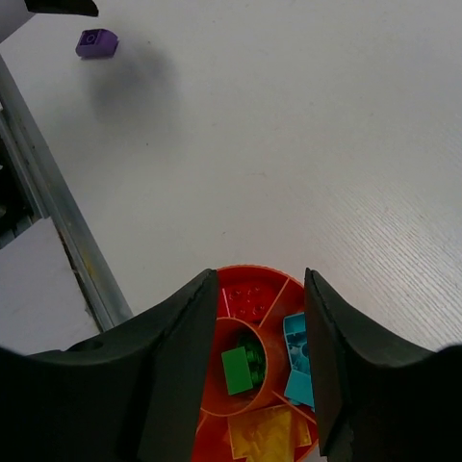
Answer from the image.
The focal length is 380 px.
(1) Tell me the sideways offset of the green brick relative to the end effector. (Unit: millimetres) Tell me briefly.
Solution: Around 21 mm left.
